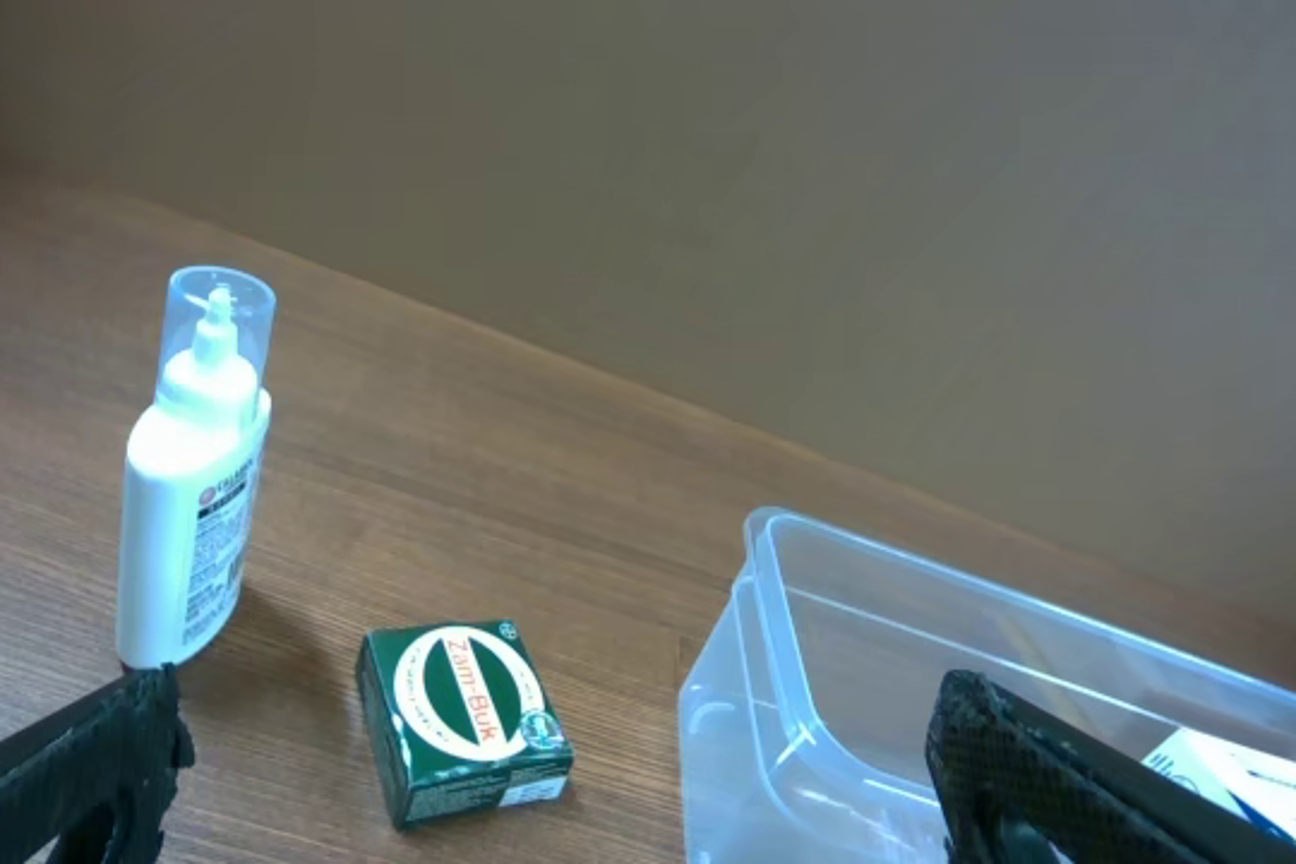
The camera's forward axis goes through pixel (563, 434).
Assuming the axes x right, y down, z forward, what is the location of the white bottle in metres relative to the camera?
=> (-0.107, 0.000, 0.230)
